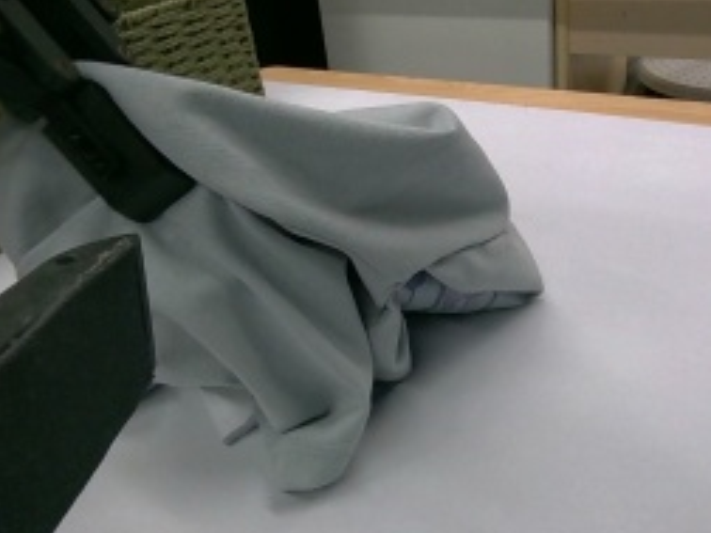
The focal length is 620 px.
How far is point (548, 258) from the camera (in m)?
0.318
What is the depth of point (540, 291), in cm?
28.9
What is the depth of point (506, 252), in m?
0.271
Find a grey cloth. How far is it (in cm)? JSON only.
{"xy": [339, 227], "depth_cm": 22.0}
